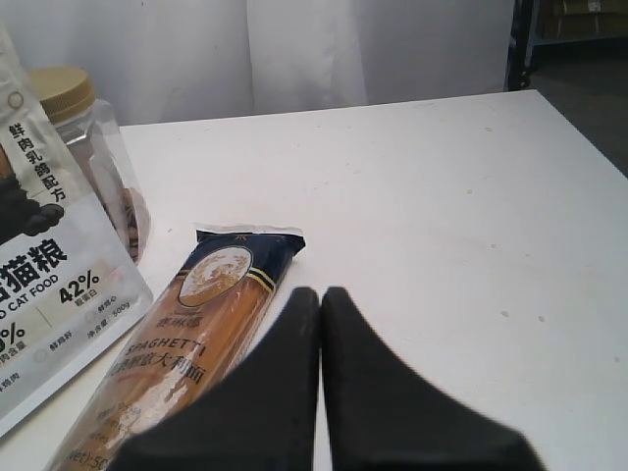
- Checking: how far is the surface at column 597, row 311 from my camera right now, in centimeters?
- The surface at column 597, row 311 sits about 33.5 centimeters away.
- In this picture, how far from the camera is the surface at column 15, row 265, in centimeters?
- I'd say 26.9 centimeters.
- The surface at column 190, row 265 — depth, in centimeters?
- The camera is 35.4 centimeters from the surface at column 190, row 265.
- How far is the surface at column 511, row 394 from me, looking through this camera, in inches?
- Approximately 11.3 inches.
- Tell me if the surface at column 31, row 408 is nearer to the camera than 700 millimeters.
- yes
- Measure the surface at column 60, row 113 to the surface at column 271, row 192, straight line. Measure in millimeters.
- ~213 millimeters
